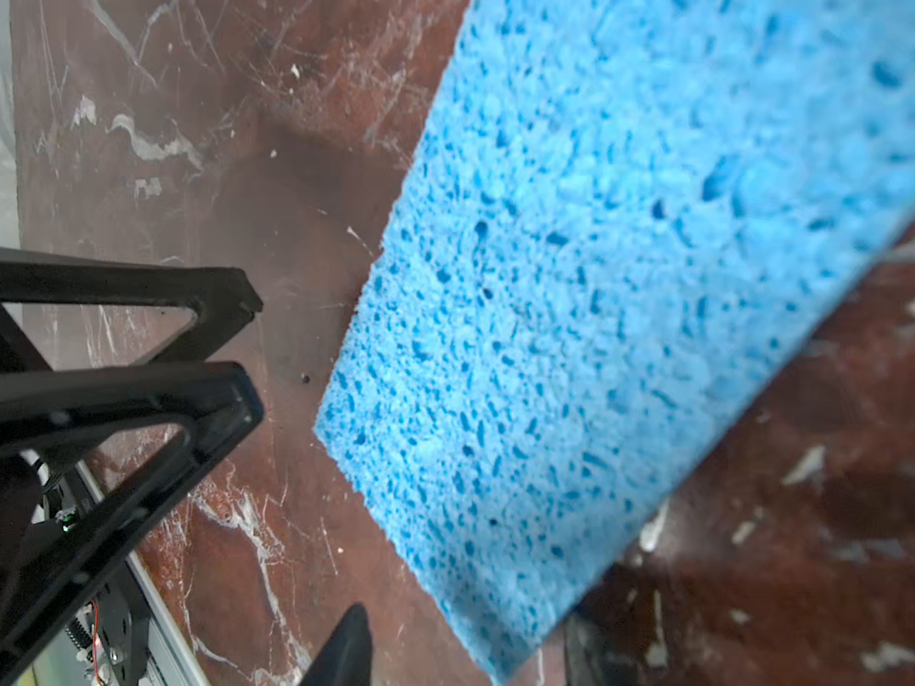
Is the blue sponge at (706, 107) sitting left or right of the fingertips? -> Right!
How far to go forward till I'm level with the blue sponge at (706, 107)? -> Roughly 10 mm.
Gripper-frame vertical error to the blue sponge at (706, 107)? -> Up: 86 mm.
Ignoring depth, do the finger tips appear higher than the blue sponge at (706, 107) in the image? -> No.
